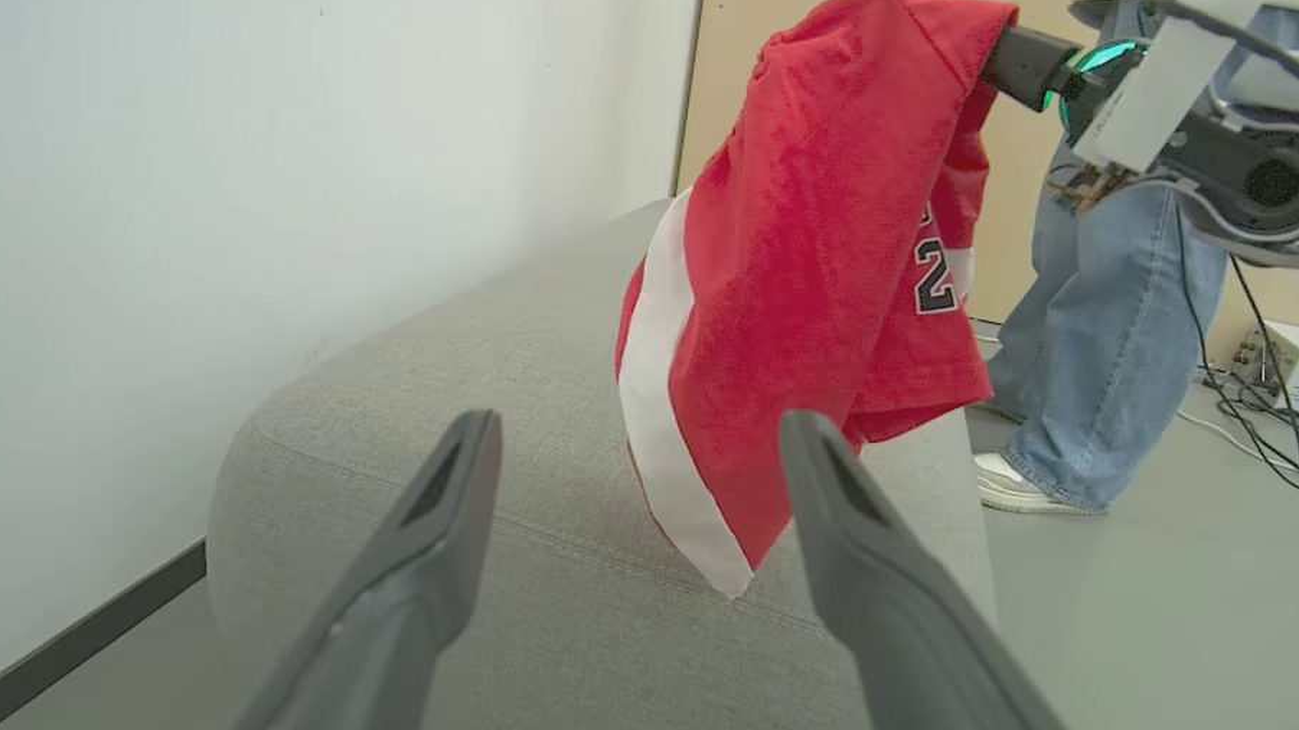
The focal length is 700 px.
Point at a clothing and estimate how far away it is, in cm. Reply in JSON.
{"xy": [1093, 362], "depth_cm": 95.5}
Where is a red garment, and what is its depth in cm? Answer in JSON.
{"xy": [792, 305], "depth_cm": 26.0}
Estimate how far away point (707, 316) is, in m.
0.269
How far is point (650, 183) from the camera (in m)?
1.917
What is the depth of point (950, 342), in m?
0.290
